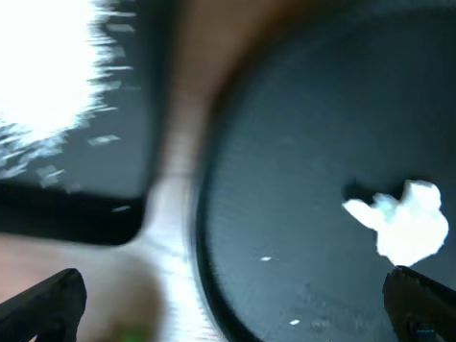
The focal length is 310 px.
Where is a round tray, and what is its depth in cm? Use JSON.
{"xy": [329, 114], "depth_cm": 22.8}
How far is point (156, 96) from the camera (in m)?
0.206
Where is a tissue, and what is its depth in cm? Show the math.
Location: (406, 223)
Opposite edges: (389, 195), (413, 264)
Size in pixels = √((413 - 389)² + (264 - 195)²) = 73 px
Physical size ≈ 6.0 cm
Distance from the camera = focal length · physical size / size in pixels = 310 · 6.0 / 73 = 25.5 cm
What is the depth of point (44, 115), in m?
0.198
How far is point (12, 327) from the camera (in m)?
0.066
